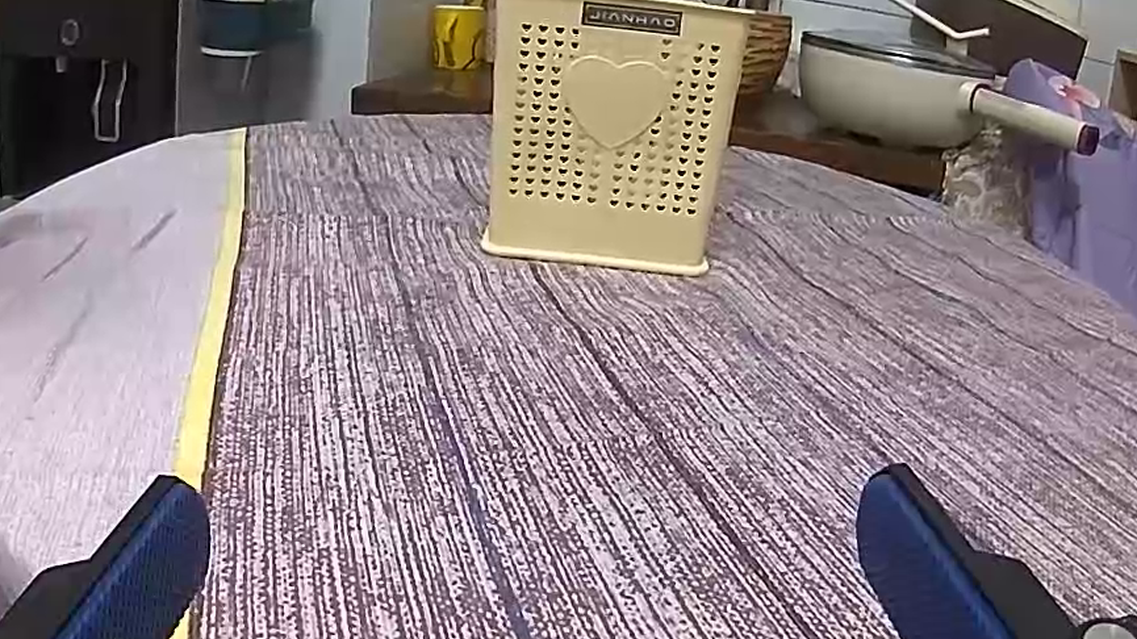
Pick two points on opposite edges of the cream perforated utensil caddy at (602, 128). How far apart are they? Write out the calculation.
True span ≈ 13.1 cm
Endpoints: (493, 117), (727, 141)
Apparent span = √((727 - 493)² + (141 - 117)²) = 235 px
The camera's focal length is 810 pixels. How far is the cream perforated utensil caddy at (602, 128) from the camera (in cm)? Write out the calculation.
Distance from the camera = focal length × true span / apparent span = 810 × 13.1 / 235 = 45.2 cm
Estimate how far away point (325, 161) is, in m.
0.628
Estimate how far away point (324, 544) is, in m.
0.218
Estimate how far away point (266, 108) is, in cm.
116.5
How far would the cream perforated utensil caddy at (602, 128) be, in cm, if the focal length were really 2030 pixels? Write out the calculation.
Distance from the camera = focal length × true span / apparent span = 2030 × 13.1 / 235 = 113.2 cm
